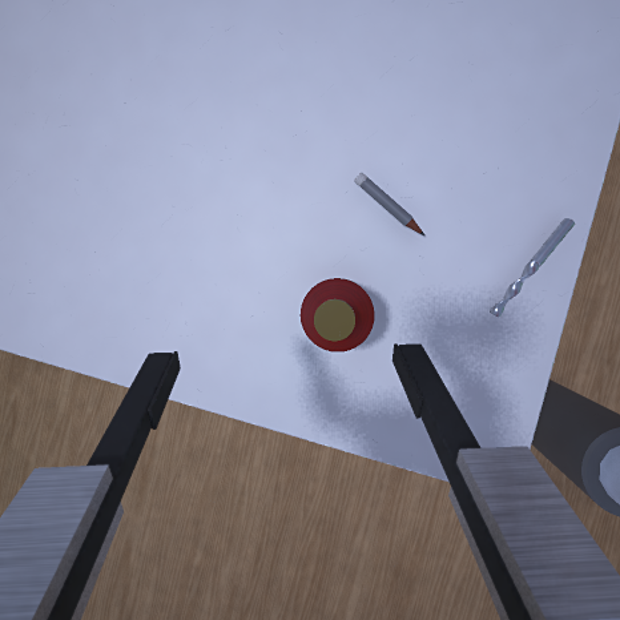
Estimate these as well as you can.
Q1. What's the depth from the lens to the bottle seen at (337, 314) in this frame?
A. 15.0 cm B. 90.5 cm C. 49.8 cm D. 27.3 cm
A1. D

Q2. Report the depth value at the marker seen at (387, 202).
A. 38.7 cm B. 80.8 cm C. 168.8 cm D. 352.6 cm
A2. A

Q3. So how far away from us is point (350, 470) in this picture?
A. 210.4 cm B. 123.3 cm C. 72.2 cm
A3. B

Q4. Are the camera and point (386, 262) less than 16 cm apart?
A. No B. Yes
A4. A

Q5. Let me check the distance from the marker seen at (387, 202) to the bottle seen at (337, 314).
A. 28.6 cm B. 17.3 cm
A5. B

